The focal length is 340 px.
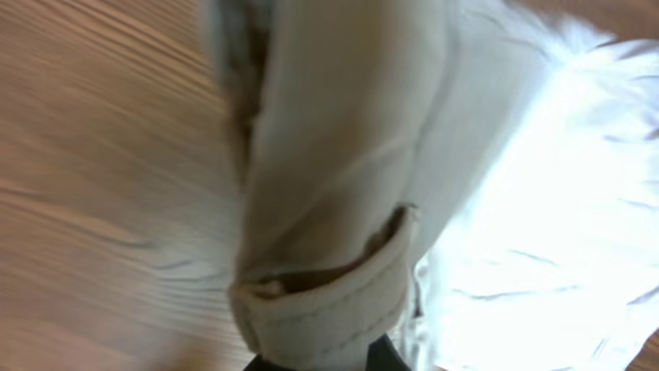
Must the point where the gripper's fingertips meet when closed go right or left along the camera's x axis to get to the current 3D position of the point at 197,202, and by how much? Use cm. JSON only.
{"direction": "left", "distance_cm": 11.3}

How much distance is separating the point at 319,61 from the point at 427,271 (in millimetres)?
204

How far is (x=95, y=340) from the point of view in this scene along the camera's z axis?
1.027 ft

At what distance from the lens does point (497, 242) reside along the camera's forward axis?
31.2 centimetres

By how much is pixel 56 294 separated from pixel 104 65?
0.209m

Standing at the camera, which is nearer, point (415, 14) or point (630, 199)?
point (415, 14)

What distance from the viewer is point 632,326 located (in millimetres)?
348

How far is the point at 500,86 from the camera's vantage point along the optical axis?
27.8 centimetres

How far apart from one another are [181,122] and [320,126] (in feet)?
0.380

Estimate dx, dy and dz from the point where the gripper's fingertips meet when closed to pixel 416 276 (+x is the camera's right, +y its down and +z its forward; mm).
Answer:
(79, 48, 207)

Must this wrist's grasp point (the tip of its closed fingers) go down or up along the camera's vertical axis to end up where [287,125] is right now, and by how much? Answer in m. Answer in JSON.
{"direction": "up", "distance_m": 0.079}

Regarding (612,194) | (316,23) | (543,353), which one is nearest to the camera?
(316,23)

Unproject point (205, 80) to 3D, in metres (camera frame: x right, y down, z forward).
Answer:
(-0.098, -0.083, 0.262)

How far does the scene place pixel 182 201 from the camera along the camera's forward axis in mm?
285

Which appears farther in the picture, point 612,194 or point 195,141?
point 612,194

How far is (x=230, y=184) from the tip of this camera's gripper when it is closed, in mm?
210

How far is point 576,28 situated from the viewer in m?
0.258

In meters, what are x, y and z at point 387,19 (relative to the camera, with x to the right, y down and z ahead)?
(0.042, -0.122, 0.243)

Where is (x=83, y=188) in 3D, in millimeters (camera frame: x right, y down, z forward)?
(-207, 1, 277)

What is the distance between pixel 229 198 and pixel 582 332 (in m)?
0.386

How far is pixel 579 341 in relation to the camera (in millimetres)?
352

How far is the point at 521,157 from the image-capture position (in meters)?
0.296

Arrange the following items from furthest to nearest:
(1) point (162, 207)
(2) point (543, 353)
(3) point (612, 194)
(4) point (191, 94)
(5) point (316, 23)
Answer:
(2) point (543, 353)
(3) point (612, 194)
(1) point (162, 207)
(4) point (191, 94)
(5) point (316, 23)

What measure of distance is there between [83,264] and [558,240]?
438 millimetres

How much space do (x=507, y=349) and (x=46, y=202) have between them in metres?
0.451

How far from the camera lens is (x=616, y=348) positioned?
1.160 feet

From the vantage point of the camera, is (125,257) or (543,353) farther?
(543,353)
